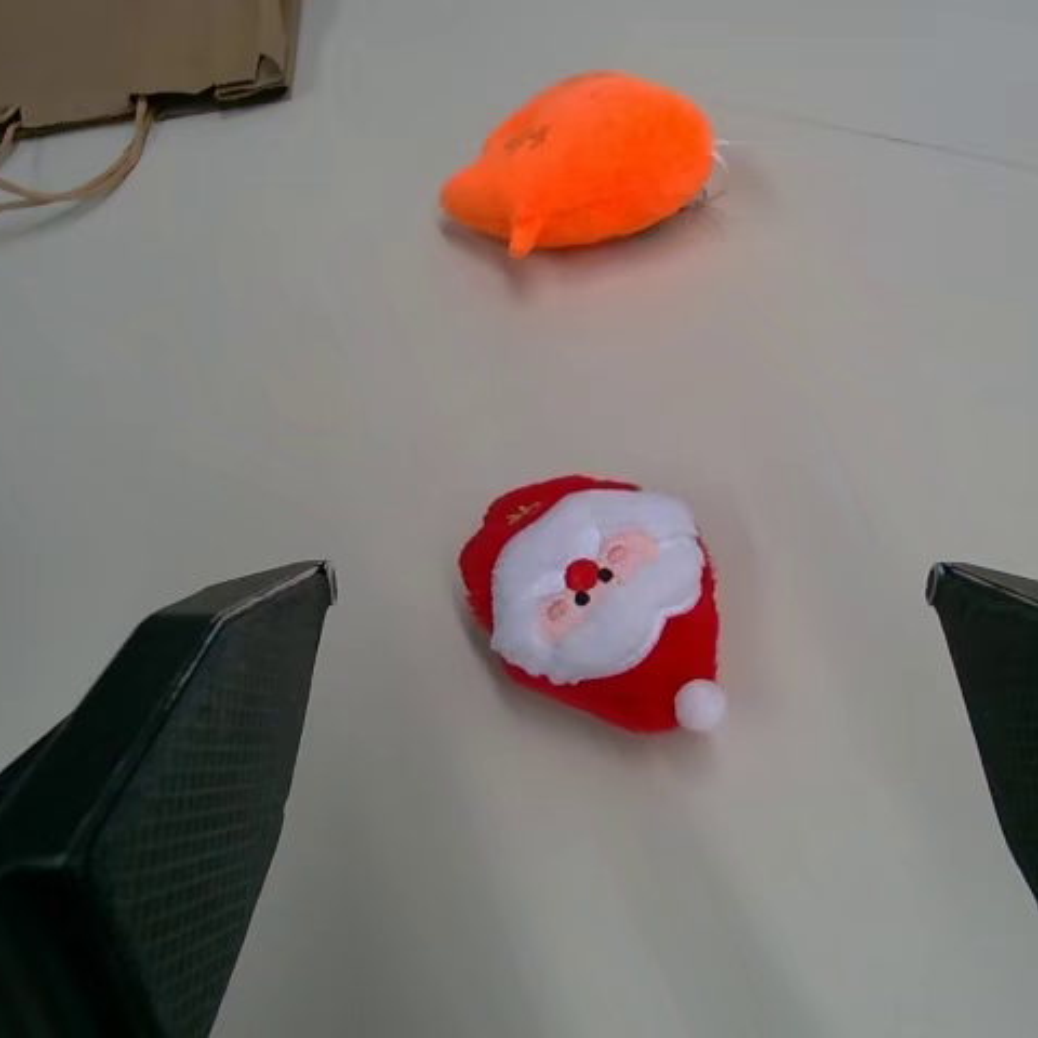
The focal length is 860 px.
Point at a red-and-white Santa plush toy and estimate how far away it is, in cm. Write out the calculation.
Location: (587, 574)
Opposite edges: (477, 615), (715, 597)
Apparent size = √((715 - 477)² + (615 - 597)²) = 239 px
Actual size ≈ 5.7 cm
Distance = focal length · actual size / apparent size = 860 · 5.7 / 239 = 20.5 cm
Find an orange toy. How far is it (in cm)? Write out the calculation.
Location: (602, 156)
Opposite edges: (540, 93), (612, 236)
Apparent size = √((612 - 540)² + (236 - 93)²) = 160 px
Actual size ≈ 5.7 cm
Distance = focal length · actual size / apparent size = 860 · 5.7 / 160 = 30.6 cm
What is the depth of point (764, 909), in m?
0.185
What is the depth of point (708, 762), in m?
0.207
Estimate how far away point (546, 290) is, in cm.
31.7
